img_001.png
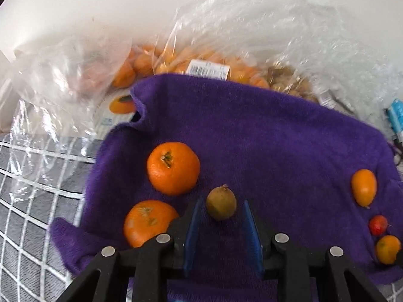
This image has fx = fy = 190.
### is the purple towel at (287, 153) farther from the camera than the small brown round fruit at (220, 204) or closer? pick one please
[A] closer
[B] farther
[B]

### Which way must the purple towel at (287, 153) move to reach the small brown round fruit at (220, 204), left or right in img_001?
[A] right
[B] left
[B]

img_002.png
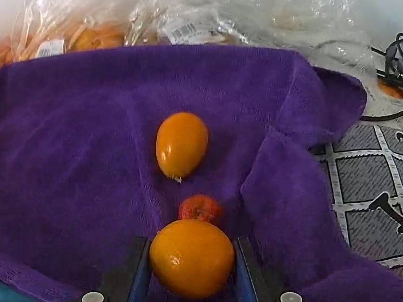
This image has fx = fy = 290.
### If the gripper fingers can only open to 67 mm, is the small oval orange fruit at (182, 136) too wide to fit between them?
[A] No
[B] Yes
[A]

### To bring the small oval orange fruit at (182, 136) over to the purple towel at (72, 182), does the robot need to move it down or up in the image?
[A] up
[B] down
[B]

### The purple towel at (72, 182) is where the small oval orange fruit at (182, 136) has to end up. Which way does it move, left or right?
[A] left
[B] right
[A]

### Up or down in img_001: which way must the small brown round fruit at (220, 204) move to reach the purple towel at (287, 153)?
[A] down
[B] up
[B]

